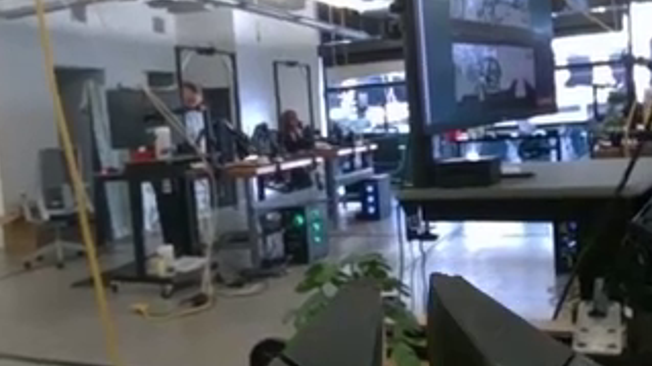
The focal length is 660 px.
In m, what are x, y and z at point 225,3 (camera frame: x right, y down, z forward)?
(-0.800, -1.439, 5.292)

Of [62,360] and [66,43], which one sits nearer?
[62,360]

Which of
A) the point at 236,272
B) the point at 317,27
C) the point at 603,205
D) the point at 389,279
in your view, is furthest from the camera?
the point at 317,27

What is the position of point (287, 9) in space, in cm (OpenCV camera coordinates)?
(-31.3, -140.3, 533.9)

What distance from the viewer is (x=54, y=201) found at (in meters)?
5.755

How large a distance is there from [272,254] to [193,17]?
2103 mm

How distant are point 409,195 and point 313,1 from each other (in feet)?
14.125

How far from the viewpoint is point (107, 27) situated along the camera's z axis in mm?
5515

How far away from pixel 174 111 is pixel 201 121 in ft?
0.707

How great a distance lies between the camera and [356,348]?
7.7 centimetres

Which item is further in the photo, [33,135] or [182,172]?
[33,135]

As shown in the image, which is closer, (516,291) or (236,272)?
(516,291)

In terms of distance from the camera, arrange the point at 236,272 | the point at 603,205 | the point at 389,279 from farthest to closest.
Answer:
the point at 236,272, the point at 603,205, the point at 389,279

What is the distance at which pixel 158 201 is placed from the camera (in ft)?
15.909

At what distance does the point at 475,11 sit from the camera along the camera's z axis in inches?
53.43

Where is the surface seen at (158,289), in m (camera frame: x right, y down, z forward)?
(-1.162, 0.737, 4.620)

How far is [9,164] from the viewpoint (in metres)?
5.719

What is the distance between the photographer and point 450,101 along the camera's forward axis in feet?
4.220

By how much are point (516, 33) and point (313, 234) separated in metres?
3.499

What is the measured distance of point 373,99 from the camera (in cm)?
521.7

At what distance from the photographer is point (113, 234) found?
17.279 ft

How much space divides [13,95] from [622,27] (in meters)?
4.978

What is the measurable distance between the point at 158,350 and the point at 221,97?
248.0 cm
